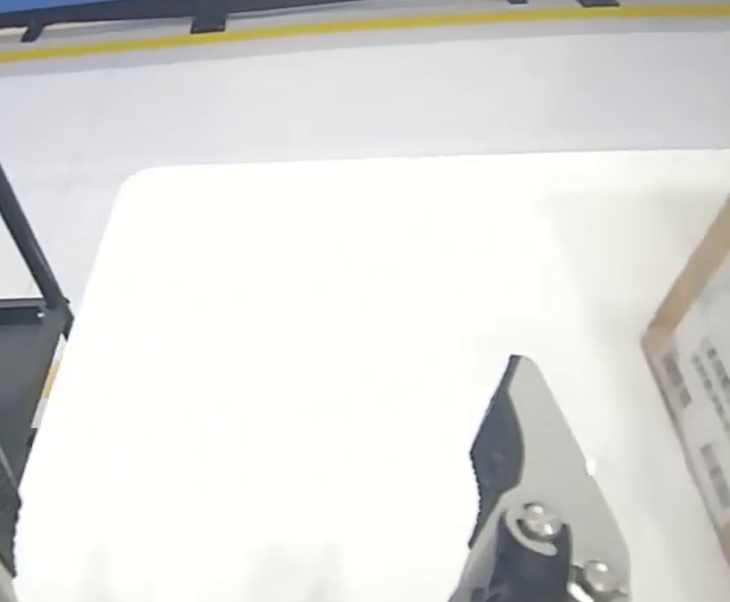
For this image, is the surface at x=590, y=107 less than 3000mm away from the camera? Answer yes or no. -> Yes
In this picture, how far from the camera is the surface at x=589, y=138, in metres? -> Approximately 1.749m
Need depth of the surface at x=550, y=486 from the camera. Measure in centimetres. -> Approximately 10.0cm
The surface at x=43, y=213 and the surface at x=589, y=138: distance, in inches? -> Approximately 60.0in
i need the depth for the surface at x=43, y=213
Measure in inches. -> Approximately 55.9in
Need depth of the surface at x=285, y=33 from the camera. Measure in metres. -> Approximately 2.151m
